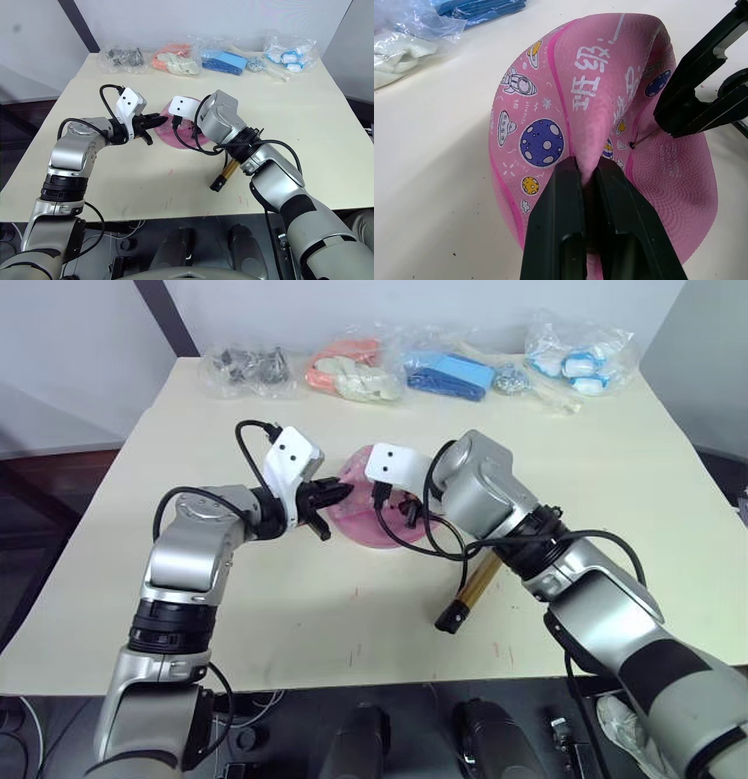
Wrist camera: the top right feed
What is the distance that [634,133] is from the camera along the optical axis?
0.17 m

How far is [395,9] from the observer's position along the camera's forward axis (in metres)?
0.34

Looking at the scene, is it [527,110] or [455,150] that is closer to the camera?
[527,110]

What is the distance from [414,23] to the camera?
0.35 meters

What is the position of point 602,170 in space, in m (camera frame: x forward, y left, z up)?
(0.075, -0.013, -0.010)

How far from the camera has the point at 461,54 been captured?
36.2cm

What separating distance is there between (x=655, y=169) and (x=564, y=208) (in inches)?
4.23

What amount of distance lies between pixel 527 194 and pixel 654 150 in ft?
0.31

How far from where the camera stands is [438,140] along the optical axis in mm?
253

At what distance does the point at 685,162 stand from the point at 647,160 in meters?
0.02

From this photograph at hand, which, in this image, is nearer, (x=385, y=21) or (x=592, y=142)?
(x=592, y=142)

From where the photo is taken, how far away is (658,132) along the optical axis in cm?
16.3

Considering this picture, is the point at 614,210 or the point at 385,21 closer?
the point at 614,210

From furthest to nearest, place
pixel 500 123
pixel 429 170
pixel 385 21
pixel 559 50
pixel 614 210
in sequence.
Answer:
pixel 385 21 → pixel 429 170 → pixel 500 123 → pixel 559 50 → pixel 614 210

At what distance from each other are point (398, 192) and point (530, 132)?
0.581 feet

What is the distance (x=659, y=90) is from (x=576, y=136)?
0.336 ft

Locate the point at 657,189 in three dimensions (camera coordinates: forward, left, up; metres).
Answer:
(0.130, -0.055, -0.029)

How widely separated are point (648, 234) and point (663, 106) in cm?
10.2

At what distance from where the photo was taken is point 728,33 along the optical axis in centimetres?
11.6

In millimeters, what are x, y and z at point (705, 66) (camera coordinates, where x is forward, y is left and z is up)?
(123, -78, 40)

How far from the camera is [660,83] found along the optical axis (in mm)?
153

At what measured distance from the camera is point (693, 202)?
0.12 meters

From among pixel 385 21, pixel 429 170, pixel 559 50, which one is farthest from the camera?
pixel 385 21
